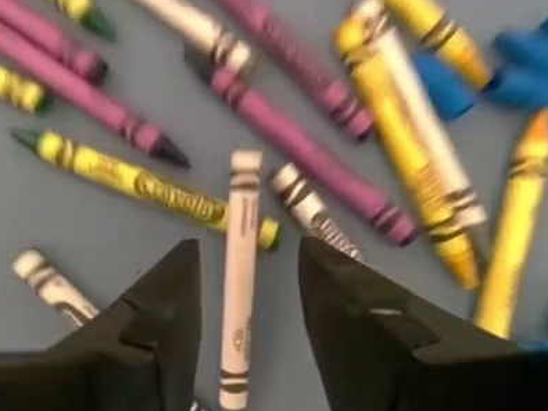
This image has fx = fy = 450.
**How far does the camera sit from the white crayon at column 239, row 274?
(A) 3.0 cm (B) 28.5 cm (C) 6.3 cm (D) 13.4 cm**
D

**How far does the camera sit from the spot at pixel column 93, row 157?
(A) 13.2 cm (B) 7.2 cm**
A

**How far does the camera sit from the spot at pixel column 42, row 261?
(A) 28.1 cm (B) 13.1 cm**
B

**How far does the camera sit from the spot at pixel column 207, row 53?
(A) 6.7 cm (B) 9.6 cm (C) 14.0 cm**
C

